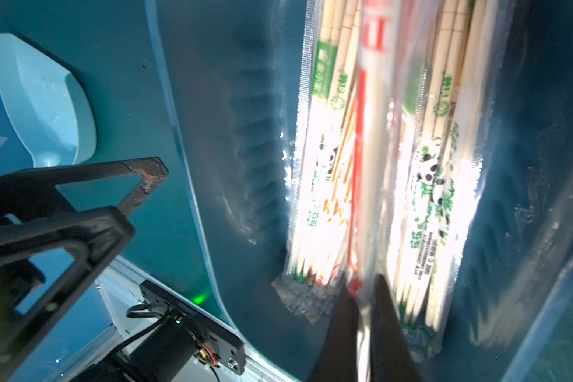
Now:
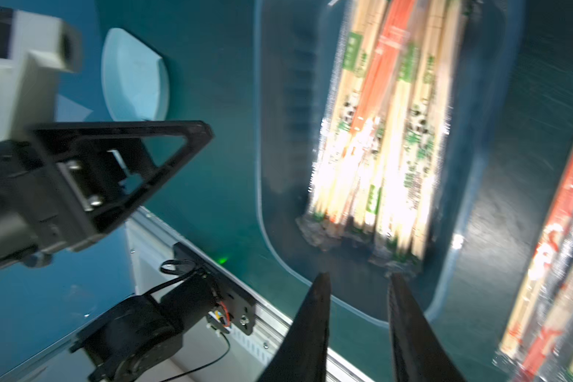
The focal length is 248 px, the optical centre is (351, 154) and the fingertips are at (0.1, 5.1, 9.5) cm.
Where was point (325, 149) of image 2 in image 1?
[299, 200]
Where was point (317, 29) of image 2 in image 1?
[269, 33]
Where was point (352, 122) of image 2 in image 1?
[333, 168]
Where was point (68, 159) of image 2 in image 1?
out of view
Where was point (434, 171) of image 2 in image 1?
[455, 233]
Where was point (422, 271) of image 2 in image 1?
[443, 346]
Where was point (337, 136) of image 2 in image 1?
[314, 187]
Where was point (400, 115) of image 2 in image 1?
[402, 158]
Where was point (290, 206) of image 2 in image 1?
[267, 263]
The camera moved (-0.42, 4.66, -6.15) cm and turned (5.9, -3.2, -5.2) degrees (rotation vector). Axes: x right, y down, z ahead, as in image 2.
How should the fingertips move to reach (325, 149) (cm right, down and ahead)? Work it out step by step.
Same point in image 1: (299, 200)
Lens distortion: small
Corrected for the turn = (299, 200) rotated by (-5.9, 3.2, 5.2) degrees = (307, 222)
Disparity in y = 222 − 149 = 73 px
Pixels from centre = 222 − 154 = 68 px
Depth = (focal length × move down − pixels from centre × move ahead) ÷ disparity = (248 × 4.66 − 68 × (-6.15)) ÷ 73 = (1155.68 − (-418.2)) ÷ 73 = 1573.88 ÷ 73 = 21.6 cm
Right of the camera = (x − centre x) × depth ÷ focal length = (325 − 351) × 21.6 ÷ 248 = -2.3 cm
Down from the camera = (y − centre y) × depth ÷ focal length = (149 − 154) × 21.6 ÷ 248 = -0.4 cm
From the fingertips = (right, down, depth) − fingertips = (-2.3, -0.4, 21.6) − (0.1, 5.1, 9.5) = (-2.4, -5.5, 12.1) cm
Between the fingers? no
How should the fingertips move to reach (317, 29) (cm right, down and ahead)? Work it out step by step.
Same point in image 1: (269, 33)
Lens distortion: small, but non-square pixels can throw off triangulation
Estimated depth ≈ 21.2 cm
Right of the camera ≈ -2.9 cm
Down from the camera ≈ -10.0 cm
From the fingertips = (right, down, depth) − fingertips = (-2.9, -10.0, 21.2) − (0.1, 5.1, 9.5) = (-3.0, -15.1, 11.7) cm
Between the fingers? no
